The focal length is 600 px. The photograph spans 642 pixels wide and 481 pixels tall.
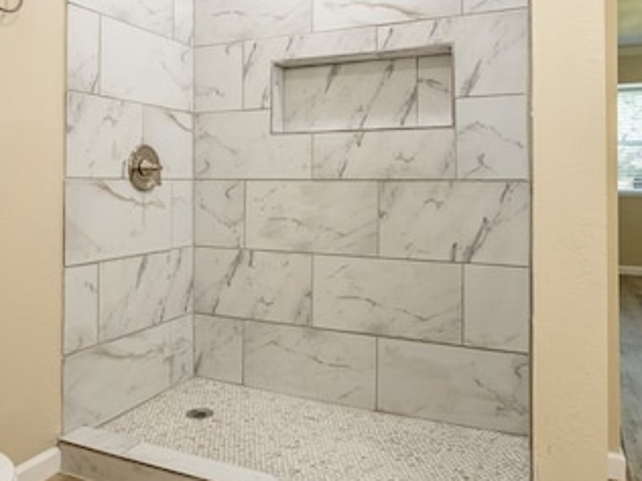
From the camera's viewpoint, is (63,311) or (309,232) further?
(309,232)

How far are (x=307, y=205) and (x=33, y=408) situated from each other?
1334mm

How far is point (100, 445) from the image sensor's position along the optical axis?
2144mm

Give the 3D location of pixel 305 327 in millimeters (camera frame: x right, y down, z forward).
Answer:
(-78, 377, 2737)

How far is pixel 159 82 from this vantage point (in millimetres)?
2570

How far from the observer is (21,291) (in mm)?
2001

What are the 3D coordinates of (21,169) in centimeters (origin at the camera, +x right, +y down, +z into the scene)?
(-102, -24, 195)

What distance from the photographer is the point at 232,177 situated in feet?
9.18

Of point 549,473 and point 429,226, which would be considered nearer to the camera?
point 549,473

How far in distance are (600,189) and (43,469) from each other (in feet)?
6.49

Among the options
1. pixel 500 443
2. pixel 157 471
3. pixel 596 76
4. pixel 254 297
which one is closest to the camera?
pixel 596 76

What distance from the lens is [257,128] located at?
2.73 m

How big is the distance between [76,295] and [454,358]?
149 cm

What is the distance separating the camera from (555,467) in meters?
1.53

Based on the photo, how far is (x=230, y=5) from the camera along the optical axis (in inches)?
107

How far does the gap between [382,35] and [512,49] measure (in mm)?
519

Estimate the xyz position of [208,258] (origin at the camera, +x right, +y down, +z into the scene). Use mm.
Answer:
(-550, 79, 2885)

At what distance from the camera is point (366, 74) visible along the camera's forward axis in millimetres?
2581

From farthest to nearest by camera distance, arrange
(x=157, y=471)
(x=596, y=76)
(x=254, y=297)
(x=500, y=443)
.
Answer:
1. (x=254, y=297)
2. (x=500, y=443)
3. (x=157, y=471)
4. (x=596, y=76)

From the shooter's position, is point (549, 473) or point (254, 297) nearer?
point (549, 473)

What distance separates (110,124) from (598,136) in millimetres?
1752

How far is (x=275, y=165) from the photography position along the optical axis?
2.71 meters

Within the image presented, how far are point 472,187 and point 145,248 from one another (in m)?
1.38
